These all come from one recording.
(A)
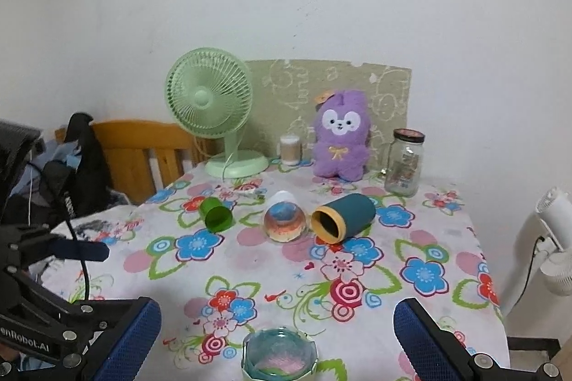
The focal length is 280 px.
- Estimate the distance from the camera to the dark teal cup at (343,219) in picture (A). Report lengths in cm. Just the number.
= 43.0
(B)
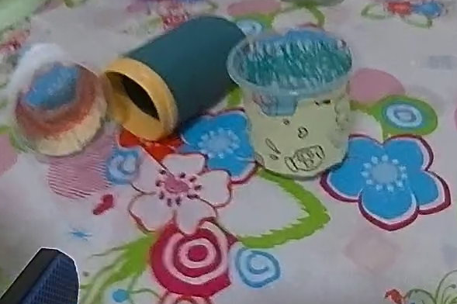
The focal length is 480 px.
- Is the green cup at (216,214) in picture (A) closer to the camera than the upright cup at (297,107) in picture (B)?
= no
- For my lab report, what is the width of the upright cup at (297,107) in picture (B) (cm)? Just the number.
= 6.1
